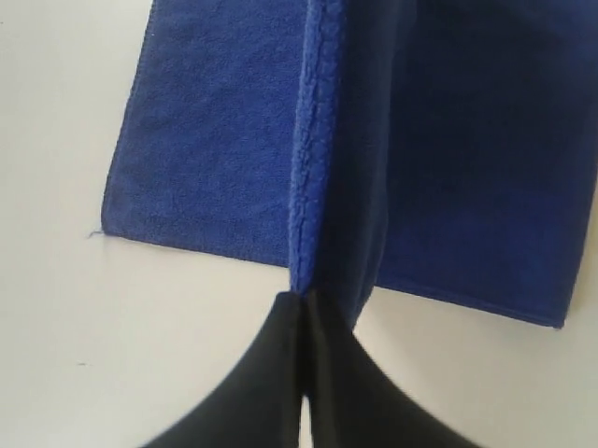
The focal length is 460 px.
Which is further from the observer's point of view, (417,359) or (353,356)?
(417,359)

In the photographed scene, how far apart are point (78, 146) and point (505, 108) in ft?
1.041

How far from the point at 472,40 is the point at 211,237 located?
21.6 centimetres

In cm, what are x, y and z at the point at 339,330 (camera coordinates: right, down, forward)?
(0.9, 2.6, 9.4)

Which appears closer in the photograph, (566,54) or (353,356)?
(353,356)

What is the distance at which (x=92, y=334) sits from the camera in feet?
1.133

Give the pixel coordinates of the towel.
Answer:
(322, 168)

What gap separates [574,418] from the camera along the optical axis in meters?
0.266

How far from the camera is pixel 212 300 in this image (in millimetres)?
331

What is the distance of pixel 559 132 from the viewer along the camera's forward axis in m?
0.279

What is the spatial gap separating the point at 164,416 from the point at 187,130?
20.4 centimetres

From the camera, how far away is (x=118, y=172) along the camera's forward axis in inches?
13.67

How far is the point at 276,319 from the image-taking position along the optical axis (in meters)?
0.099

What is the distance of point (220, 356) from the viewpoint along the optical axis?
323mm

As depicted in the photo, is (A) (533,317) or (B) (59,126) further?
(B) (59,126)

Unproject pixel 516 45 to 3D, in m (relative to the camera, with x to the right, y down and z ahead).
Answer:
(0.136, -0.098, 0.289)

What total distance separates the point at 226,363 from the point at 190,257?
8.0cm

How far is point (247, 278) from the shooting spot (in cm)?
32.8
